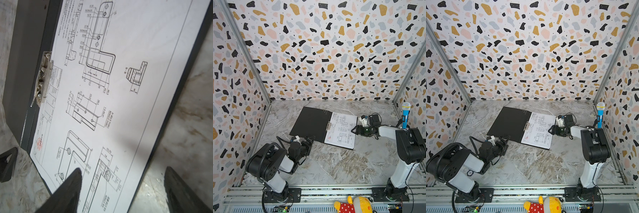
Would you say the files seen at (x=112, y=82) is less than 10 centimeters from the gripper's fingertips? yes
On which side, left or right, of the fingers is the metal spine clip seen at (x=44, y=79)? The answer is left.
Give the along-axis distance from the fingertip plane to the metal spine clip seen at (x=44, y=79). 15.5 centimeters or so.
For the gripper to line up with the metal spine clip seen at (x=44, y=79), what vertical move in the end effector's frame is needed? Move 2.9 centimeters up.
